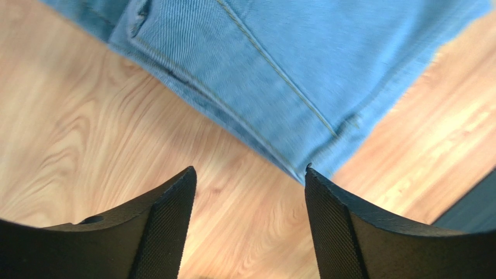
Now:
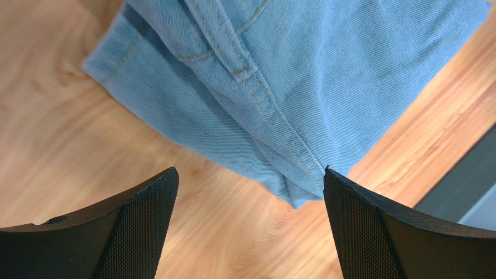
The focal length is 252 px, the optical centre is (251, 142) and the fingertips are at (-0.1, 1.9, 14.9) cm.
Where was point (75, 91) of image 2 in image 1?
[136, 79]
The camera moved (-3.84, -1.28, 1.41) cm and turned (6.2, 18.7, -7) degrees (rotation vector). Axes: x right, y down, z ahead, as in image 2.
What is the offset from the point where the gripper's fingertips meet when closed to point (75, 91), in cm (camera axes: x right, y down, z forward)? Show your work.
Same point in image 1: (136, 79)
Lens distortion: small
Corrected for the turn = (136, 79) rotated by (-6.2, -18.7, 7) degrees = (30, 74)
Shift in x = 30 - 75 = -45 px
Pixels from centre = 30 - 251 = -221 px
Depth = (focal length × move right - pixels from centre × move ahead) / shift = (252 × (-3.84) - (-221) × 1.41) / (-45) = (-967.68 - (-311.61)) / (-45) = -656.07 / (-45) = 14.6 cm
Right of the camera = (x - centre x) × depth / focal length = (75 - 251) × 14.6 / 252 = -10.2 cm
Down from the camera = (y - centre y) × depth / focal length = (91 - 142) × 14.6 / 252 = -3.0 cm
From the fingertips = (right, down, depth) - fingertips = (-10.2, -3.0, 14.6) - (-0.1, 1.9, 14.9) = (-10.1, -4.9, -0.3) cm
Between the fingers? no
